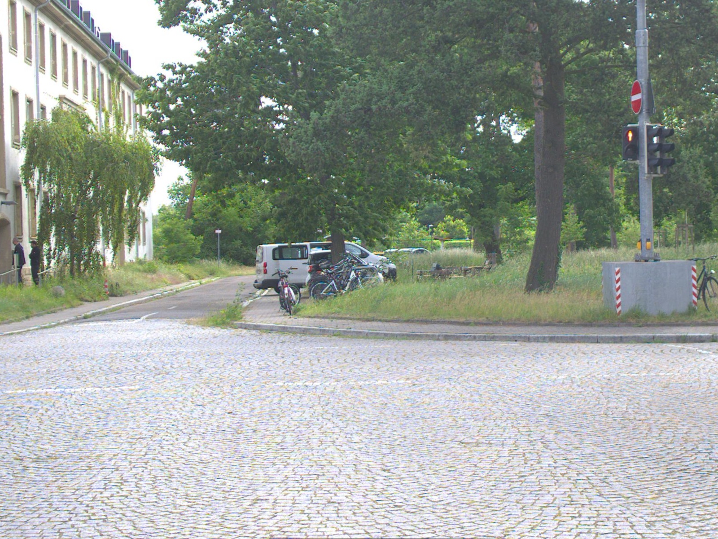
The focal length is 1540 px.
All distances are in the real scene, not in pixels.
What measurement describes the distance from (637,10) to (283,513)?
22827 millimetres

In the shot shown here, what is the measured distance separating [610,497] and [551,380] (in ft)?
25.8

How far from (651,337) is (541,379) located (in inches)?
301

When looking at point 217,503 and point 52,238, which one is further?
point 52,238

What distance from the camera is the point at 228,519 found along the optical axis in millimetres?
8666

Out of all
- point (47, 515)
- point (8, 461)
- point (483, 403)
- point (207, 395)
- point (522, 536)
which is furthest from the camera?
point (207, 395)

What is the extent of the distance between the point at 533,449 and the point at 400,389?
5.11m

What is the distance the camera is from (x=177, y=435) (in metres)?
12.7

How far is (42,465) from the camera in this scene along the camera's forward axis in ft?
36.7

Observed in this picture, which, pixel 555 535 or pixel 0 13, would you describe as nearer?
pixel 555 535

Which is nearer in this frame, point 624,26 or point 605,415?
point 605,415

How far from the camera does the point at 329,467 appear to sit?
1071cm

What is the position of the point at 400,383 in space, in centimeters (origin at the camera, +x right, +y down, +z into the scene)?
(46, 125, 1700)

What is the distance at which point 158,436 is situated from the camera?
12.7m

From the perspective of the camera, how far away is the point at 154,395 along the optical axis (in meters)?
16.3

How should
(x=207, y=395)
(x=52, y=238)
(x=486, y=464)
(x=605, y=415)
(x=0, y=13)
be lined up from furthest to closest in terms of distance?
(x=52, y=238) > (x=0, y=13) > (x=207, y=395) > (x=605, y=415) > (x=486, y=464)

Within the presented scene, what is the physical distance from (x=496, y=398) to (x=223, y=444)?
423cm

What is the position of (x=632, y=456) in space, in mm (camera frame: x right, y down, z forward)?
(1961, 1329, 11033)

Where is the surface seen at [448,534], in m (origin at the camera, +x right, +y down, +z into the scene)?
(0.47, 1.38, 8.05)

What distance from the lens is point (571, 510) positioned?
29.1ft

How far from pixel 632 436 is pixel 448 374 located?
5.90m

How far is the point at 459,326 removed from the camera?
91.4 feet

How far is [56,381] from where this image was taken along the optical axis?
18326 millimetres
